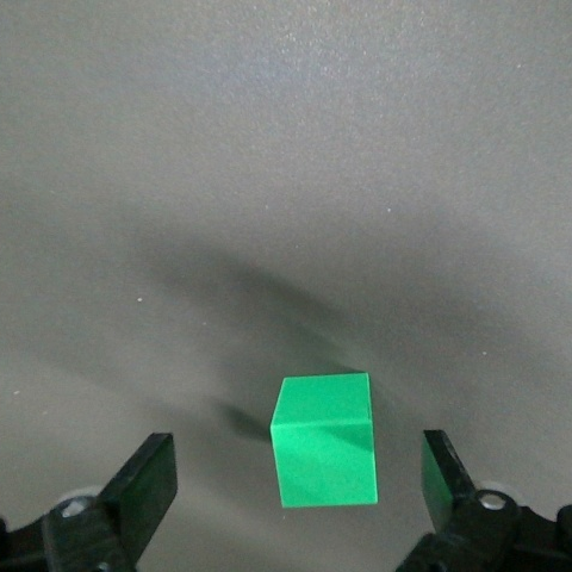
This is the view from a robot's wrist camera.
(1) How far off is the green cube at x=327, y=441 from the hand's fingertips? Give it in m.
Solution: 0.015
